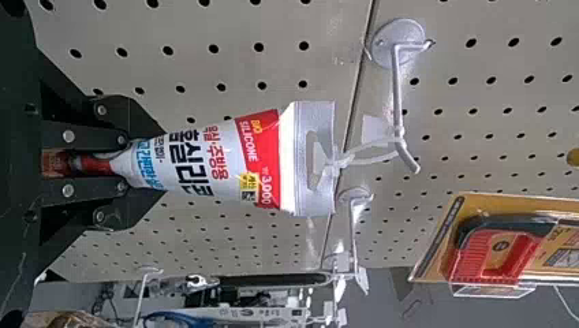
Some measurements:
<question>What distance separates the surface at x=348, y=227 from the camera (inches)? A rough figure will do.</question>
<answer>15</answer>
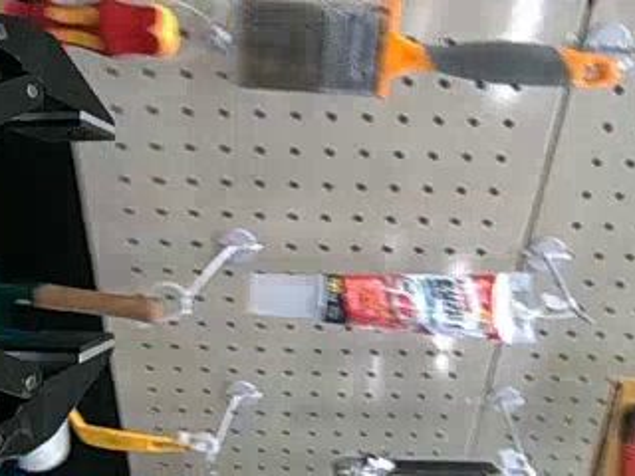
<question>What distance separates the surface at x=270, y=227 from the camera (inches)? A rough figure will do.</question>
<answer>15</answer>
